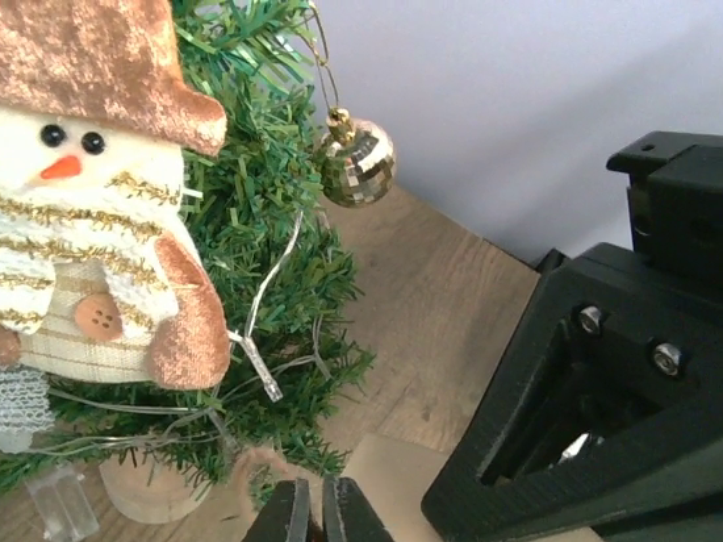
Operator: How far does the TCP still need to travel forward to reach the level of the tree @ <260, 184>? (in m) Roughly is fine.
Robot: Approximately 0.13 m
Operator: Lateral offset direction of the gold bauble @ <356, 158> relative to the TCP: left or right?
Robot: Right
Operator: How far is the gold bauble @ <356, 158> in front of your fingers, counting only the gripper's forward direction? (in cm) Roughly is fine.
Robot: Approximately 16 cm
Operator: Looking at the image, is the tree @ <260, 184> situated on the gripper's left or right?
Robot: Left
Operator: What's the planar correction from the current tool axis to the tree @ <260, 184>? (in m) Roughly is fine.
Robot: 0.02 m left / 0.04 m up
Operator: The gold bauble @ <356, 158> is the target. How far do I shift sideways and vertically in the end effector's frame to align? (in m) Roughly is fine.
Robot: 0.02 m right / 0.04 m up
